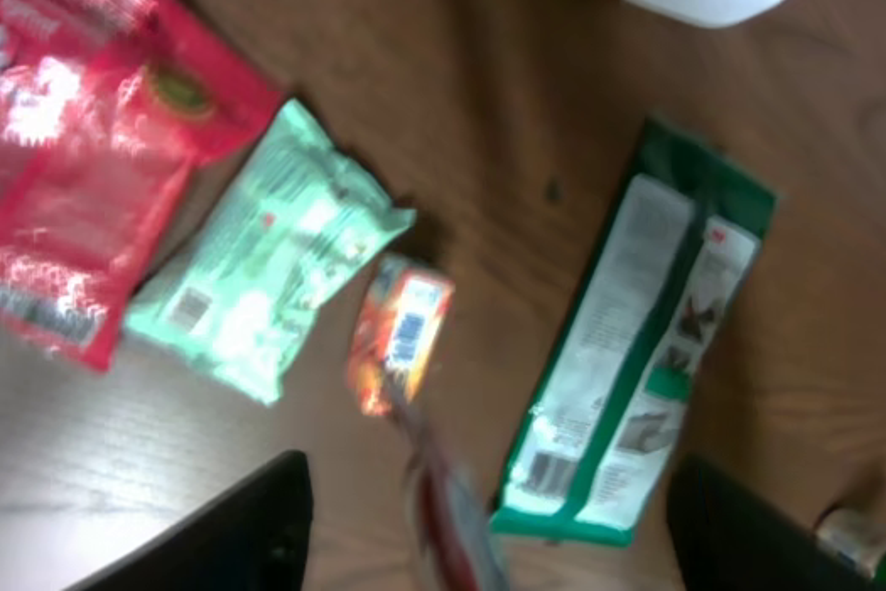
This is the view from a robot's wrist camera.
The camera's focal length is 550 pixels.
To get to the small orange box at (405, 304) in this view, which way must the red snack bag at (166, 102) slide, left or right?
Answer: Right
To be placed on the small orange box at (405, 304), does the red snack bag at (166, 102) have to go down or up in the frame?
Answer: Down
